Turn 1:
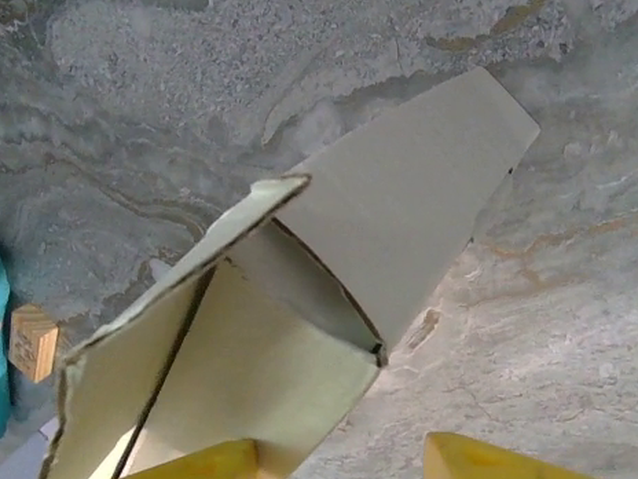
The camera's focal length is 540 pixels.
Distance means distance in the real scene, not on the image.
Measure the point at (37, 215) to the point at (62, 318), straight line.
8 centimeters

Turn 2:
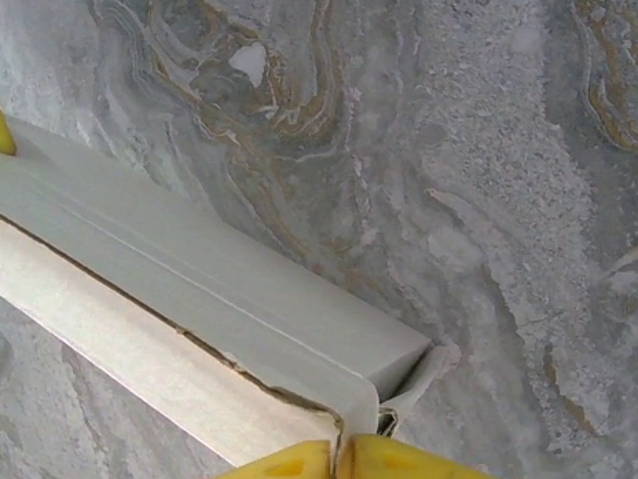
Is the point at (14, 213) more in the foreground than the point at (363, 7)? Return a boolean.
true

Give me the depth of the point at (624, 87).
21 centimeters

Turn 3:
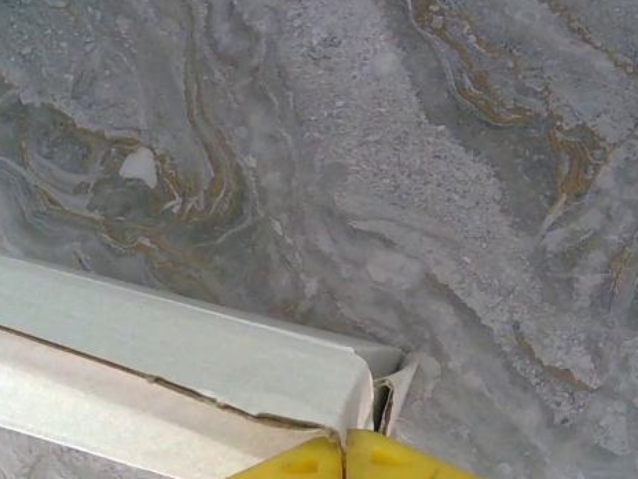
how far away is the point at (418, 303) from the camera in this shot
23 centimeters

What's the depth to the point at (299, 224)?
24 centimeters

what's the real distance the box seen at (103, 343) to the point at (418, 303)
14 centimeters

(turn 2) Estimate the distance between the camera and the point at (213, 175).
27 centimeters

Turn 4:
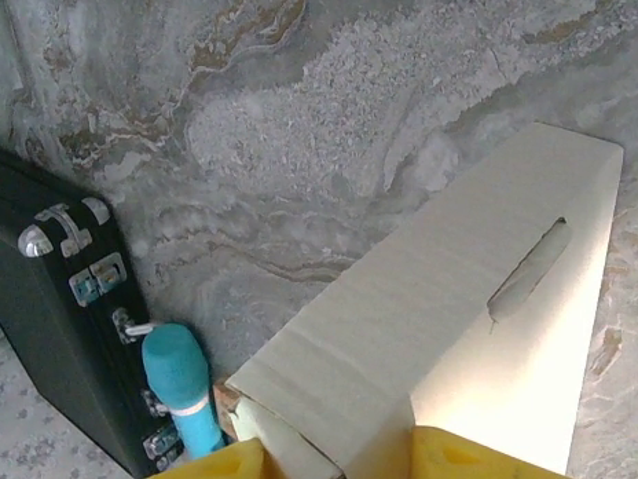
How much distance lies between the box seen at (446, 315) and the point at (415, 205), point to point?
12 centimeters

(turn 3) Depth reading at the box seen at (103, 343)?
13 centimeters

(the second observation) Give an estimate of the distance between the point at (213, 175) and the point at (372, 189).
8 centimeters

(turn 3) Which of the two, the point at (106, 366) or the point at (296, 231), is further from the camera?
the point at (296, 231)

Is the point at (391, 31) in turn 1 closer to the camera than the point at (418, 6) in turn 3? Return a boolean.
true

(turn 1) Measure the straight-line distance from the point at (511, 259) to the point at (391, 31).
9 centimeters

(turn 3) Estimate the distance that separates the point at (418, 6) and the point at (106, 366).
20 centimeters

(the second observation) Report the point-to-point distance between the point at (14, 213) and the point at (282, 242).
14 centimeters

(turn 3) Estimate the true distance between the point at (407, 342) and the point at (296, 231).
7 centimeters

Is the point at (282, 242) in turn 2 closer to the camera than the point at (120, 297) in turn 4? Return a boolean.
true

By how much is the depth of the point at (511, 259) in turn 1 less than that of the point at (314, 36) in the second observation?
6 centimeters

